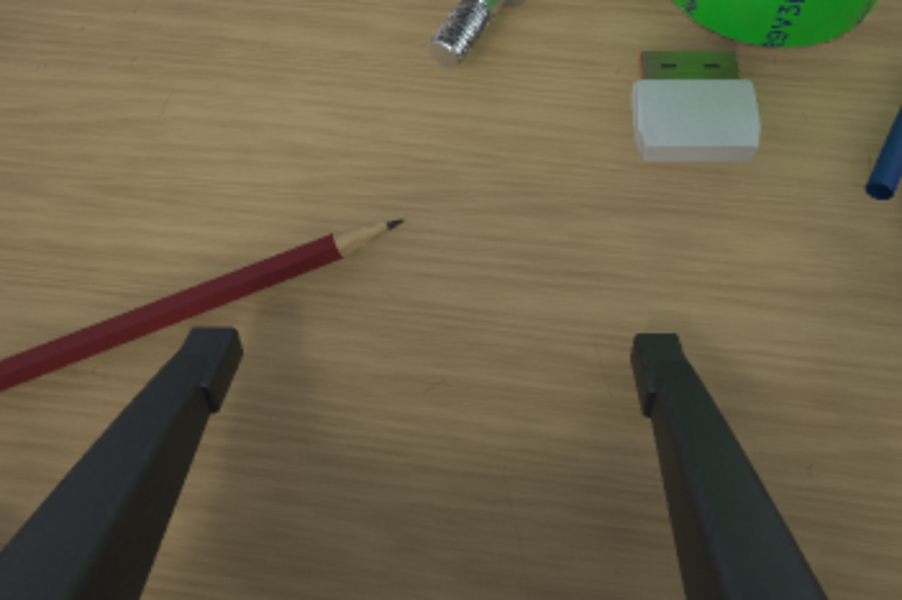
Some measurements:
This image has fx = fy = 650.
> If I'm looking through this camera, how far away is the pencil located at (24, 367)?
about 13.9 cm
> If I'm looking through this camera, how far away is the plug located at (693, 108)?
about 16.5 cm
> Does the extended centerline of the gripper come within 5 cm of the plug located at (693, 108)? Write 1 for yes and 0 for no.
0
